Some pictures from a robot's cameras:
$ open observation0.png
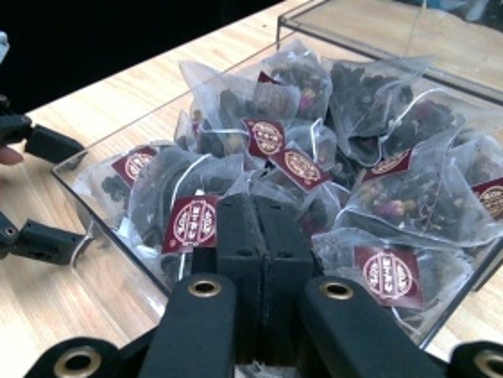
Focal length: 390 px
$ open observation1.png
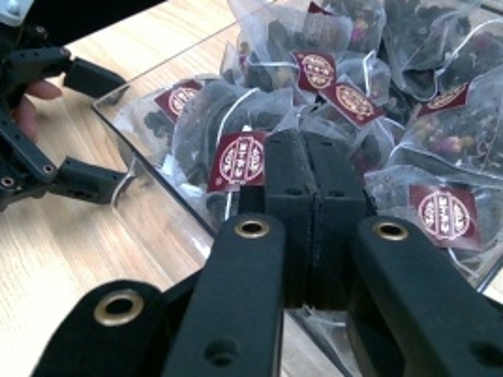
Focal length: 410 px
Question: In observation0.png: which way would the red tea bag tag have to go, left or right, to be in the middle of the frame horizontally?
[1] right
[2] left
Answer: 2

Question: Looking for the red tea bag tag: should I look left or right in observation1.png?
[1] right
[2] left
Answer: 1

